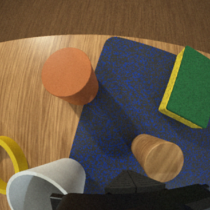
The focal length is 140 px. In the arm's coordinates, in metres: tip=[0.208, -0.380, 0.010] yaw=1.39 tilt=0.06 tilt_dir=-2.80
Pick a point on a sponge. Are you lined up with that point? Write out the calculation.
Sponge: at (191, 89)
Spot straight below the gripper: (122, 162)
Gap right in the picture ~ 0.082 m
Gap up in the picture ~ 0.090 m
Picture right, in the arm's axes = (cos(yaw), sin(yaw)) = (cos(1.39), sin(1.39)) = (0.180, 0.984)
Picture up, in the arm's axes = (-sin(yaw), cos(yaw)) = (-0.984, 0.180)
Move = gap right * picture right + gap up * picture up = 0.082 * (0.180, 0.984) + 0.090 * (-0.984, 0.180) = (-0.074, 0.097) m
Target = tip + move = (0.208, -0.380) + (-0.074, 0.097) = (0.134, -0.283) m
Length of the move = sqrt((-0.074)**2 + 0.097**2) = 0.122 m
Lined up (within 0.02 m)? 0.122 >= 0.02, so no
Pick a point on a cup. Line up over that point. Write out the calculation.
Cup: at (38, 190)
Spot straight below the gripper: (122, 162)
Gap right in the picture ~ -0.099 m
Gap up in the picture ~ -0.028 m
Picture right, in the arm's axes = (cos(yaw), sin(yaw)) = (cos(1.39), sin(1.39)) = (0.180, 0.984)
Picture up, in the arm's axes = (-sin(yaw), cos(yaw)) = (-0.984, 0.180)
Move = gap right * picture right + gap up * picture up = -0.099 * (0.180, 0.984) + (-0.028) * (-0.984, 0.180) = (0.010, -0.102) m
Target = tip + move = (0.208, -0.380) + (0.010, -0.102) = (0.218, -0.482) m
Length of the move = sqrt(0.010**2 + (-0.102)**2) = 0.102 m
Lined up before moving (within 0.02 m)? 0.102 >= 0.02, so no
